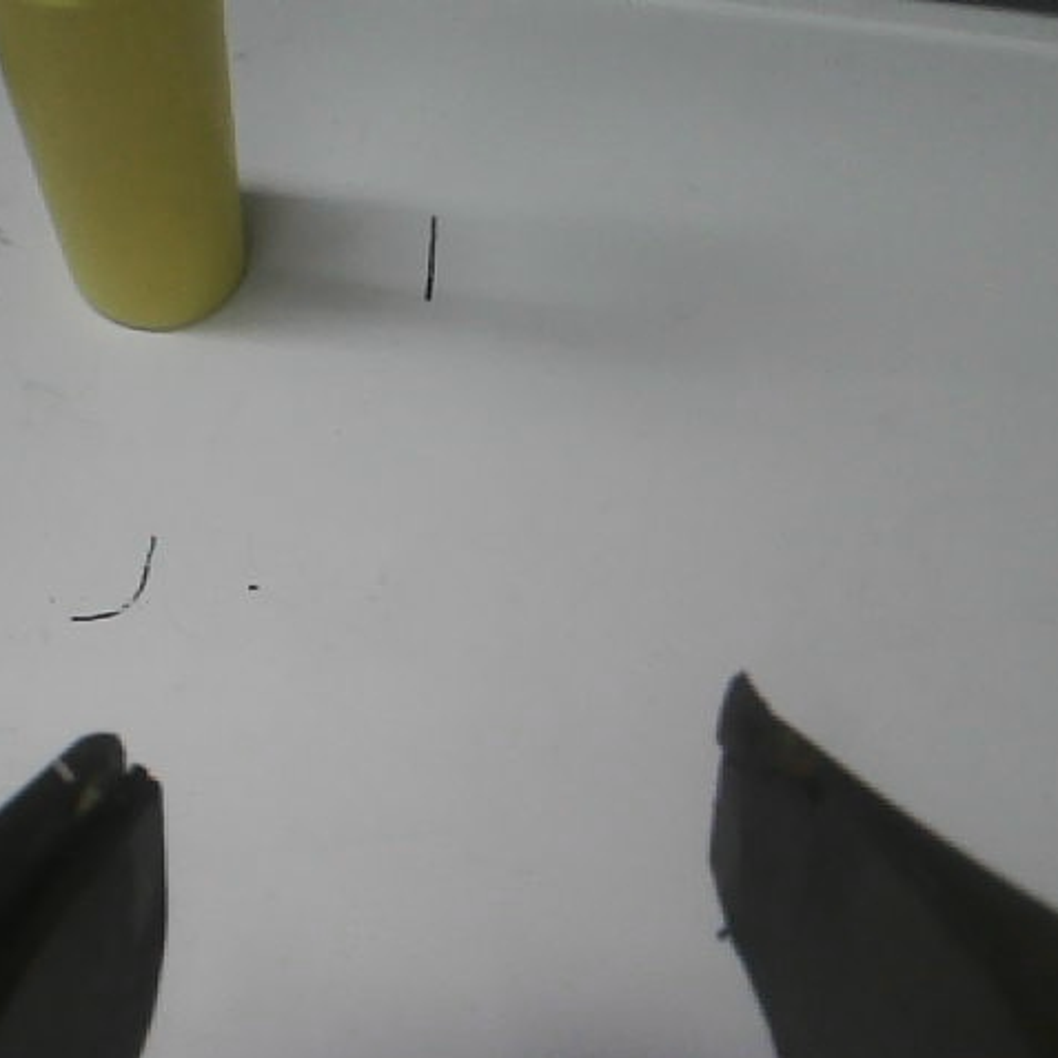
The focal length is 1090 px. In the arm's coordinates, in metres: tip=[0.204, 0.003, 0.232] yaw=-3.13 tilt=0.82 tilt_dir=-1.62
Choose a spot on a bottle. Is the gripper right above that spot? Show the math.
Bottle: at (118, 83)
Spot straight below the gripper: (388, 960)
Offset right in the image ≈ -0.073 m
Offset up in the image ≈ 0.203 m
Image right, in the arm's axes = (cos(yaw), sin(yaw)) = (cos(-3.13), sin(-3.13)) = (-1.000, -0.012)
Image up, in the arm's axes = (-sin(yaw), cos(yaw)) = (0.012, -1.000)
Move = offset right × image right + offset up × image up = -0.073 × (-1.000, -0.012) + 0.203 × (0.012, -1.000) = (0.075, -0.202) m
Goal = tip + move = (0.204, 0.003) + (0.075, -0.202) = (0.279, -0.199) m
Length of the move = √(0.075² + (-0.202)²) = 0.215 m
Lined up (within 0.02 m)? 0.215 ≥ 0.02, so no
